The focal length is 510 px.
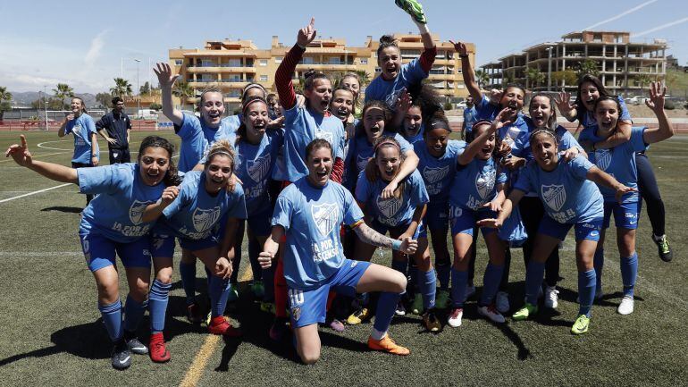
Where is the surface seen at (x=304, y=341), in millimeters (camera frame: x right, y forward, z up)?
(-296, 3777, -1103)

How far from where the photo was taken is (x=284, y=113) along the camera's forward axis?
4.38 m

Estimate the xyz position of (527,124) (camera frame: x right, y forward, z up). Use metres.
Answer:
(1.81, 5.01, 0.68)

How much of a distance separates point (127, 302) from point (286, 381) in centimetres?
148

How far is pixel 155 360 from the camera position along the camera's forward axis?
3.83m

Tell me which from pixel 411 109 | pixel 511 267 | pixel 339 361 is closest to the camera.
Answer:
pixel 339 361

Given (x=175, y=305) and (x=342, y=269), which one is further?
(x=175, y=305)

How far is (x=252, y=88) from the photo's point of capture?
4762 mm

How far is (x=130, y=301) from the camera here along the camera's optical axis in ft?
13.1

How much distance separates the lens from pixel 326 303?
4.09 metres

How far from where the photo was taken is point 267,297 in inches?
193

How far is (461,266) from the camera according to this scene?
179 inches

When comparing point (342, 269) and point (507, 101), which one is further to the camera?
point (507, 101)

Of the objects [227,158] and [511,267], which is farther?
[511,267]

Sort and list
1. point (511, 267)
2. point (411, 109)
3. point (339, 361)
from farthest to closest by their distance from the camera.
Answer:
point (511, 267) → point (411, 109) → point (339, 361)

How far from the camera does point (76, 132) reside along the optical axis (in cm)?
973

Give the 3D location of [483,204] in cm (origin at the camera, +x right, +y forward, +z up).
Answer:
(128, 466, -10)

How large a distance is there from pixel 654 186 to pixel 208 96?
186 inches

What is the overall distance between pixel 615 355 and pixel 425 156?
2222mm

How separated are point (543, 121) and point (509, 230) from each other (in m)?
1.11

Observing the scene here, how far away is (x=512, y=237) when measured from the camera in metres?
4.56

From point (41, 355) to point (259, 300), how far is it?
1939 mm

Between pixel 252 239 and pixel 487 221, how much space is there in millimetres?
2412
